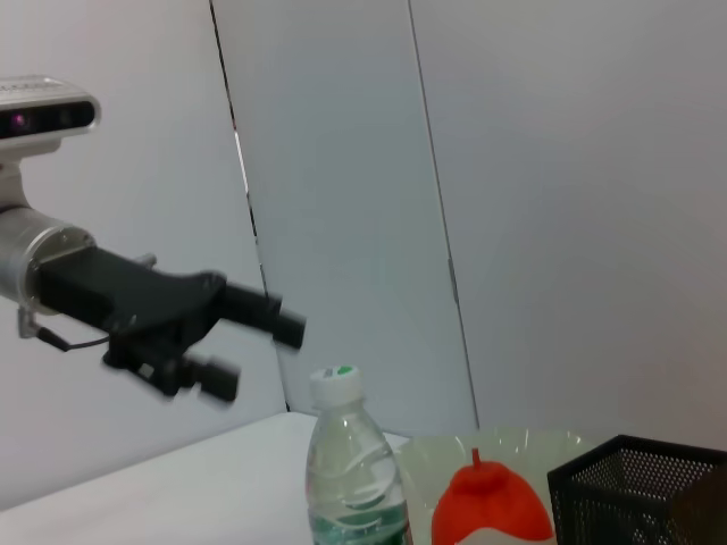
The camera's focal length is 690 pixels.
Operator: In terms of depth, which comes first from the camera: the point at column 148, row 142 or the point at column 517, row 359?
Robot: the point at column 517, row 359
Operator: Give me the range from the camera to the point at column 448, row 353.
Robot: about 738 millimeters
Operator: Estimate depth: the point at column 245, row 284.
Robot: about 1003 millimeters
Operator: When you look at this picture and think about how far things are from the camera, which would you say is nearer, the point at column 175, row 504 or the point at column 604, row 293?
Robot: the point at column 604, row 293
